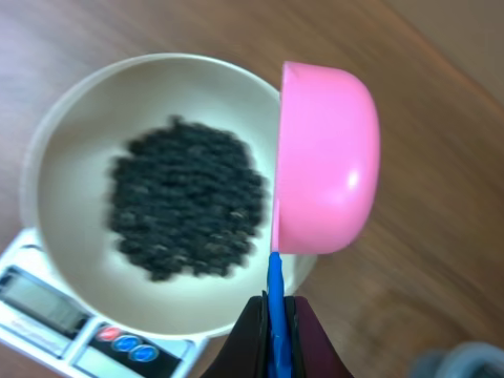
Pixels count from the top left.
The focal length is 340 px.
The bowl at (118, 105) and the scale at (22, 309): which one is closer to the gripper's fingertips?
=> The bowl
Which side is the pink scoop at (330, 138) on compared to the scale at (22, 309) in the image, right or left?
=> Right
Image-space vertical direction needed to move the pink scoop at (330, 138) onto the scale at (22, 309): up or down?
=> Down
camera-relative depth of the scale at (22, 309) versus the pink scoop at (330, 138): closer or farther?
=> Farther
